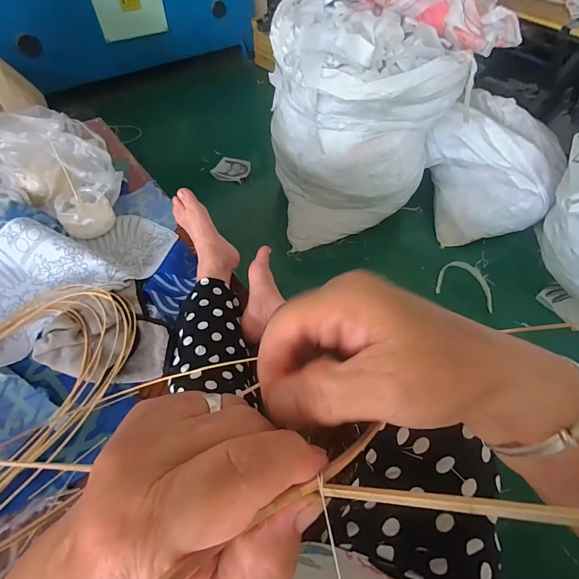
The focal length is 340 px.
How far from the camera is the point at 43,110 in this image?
0.823 metres

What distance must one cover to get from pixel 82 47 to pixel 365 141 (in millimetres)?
2023

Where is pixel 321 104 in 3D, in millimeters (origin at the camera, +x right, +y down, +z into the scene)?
(121, -695, 1220)

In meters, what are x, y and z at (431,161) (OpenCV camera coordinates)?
(0.768, -0.698, 1.752)

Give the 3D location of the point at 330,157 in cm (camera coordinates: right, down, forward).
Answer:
(17.2, -54.2, 134.3)

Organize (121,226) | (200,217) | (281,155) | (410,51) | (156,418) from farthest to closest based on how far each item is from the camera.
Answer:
(281,155)
(410,51)
(121,226)
(200,217)
(156,418)

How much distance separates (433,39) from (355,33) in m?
0.273

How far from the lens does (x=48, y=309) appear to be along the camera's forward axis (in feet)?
2.204

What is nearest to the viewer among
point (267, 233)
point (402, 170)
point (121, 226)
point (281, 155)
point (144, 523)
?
point (144, 523)

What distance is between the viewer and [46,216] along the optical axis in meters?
0.817

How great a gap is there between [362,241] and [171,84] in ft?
6.066

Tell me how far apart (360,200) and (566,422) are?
1.522 meters

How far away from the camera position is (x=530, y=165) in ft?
4.842

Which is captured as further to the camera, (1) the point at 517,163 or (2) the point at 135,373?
(1) the point at 517,163

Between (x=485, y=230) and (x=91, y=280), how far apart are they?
1682 millimetres

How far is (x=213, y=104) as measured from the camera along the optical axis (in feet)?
8.394

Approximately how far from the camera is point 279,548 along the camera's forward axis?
0.113m

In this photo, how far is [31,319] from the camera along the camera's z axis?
67.8 cm

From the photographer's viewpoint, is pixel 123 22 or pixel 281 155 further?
pixel 123 22

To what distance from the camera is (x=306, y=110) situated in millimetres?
1245

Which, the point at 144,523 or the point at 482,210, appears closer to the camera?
the point at 144,523

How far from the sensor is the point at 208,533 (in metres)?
0.098

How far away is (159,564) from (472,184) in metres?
1.908
